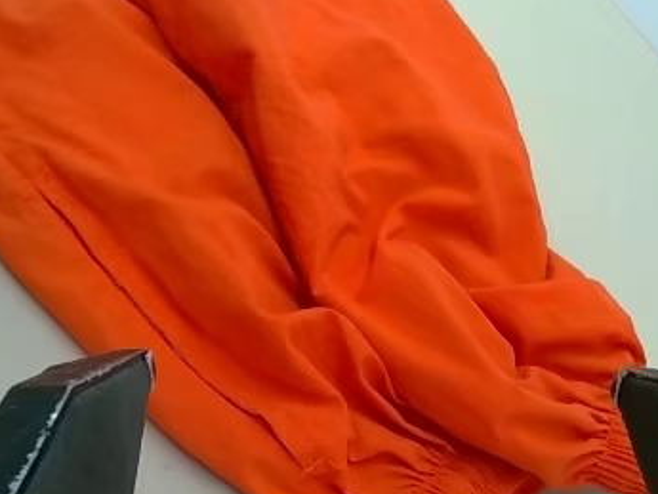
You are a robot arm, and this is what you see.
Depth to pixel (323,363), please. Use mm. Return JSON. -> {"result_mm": 242}
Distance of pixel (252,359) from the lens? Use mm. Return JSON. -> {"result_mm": 236}
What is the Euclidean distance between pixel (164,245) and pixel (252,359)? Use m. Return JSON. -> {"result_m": 0.045}
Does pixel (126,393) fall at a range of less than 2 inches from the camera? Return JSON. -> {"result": false}
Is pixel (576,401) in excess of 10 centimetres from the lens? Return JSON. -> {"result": true}
